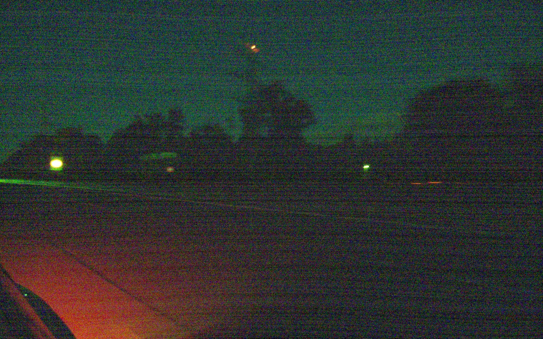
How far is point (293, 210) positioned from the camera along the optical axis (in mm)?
10814

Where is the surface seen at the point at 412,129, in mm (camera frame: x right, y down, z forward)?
(28161, -7319, 54792)

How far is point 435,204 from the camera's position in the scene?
819 cm

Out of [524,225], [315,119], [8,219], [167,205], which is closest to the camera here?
[524,225]

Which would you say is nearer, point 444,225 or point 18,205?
point 444,225

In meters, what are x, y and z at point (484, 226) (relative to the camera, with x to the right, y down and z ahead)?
(5.47, 1.41, 7.12)

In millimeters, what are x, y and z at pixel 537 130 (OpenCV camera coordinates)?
(36524, -5028, 38147)

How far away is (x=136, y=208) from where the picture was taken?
12069mm

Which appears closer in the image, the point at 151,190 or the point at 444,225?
the point at 444,225

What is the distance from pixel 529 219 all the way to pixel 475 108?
176 ft

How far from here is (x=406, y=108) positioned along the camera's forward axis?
64.6 m

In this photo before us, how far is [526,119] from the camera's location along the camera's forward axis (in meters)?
41.0

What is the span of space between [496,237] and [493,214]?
1.58m

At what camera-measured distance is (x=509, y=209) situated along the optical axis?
7.14 m

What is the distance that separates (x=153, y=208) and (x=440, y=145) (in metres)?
56.7

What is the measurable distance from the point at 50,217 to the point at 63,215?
0.40 metres

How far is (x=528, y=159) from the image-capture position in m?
43.8

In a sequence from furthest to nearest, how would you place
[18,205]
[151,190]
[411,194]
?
[151,190] > [18,205] > [411,194]

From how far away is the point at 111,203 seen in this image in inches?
578

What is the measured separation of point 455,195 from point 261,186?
7501mm

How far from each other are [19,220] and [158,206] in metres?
4.89

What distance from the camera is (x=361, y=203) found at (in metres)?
9.62

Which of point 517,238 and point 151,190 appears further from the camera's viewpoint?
point 151,190
